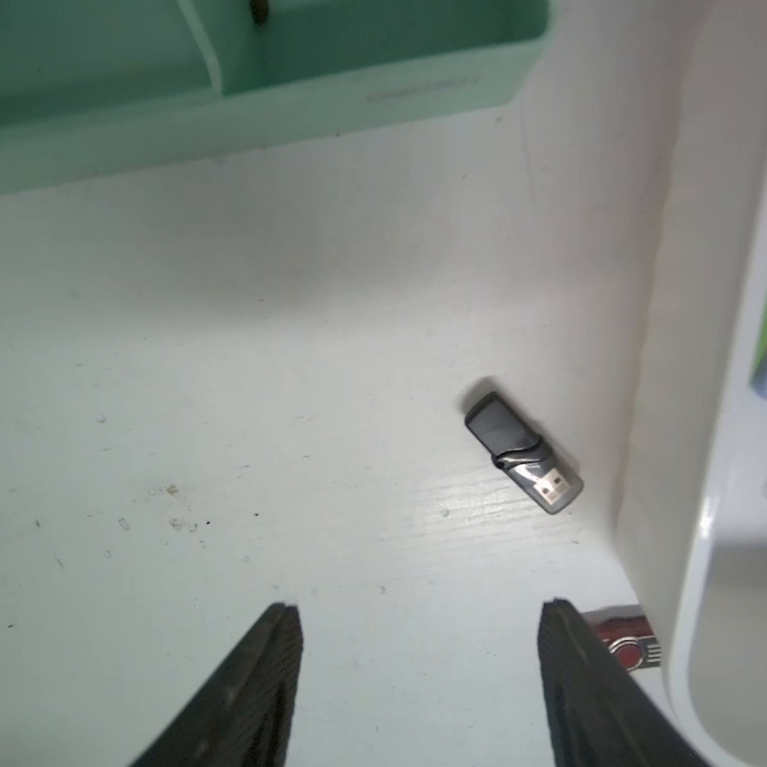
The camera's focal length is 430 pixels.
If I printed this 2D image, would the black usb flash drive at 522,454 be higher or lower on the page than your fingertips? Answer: higher
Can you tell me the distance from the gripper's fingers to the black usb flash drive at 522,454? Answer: 82 millimeters
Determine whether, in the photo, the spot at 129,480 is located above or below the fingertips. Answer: above
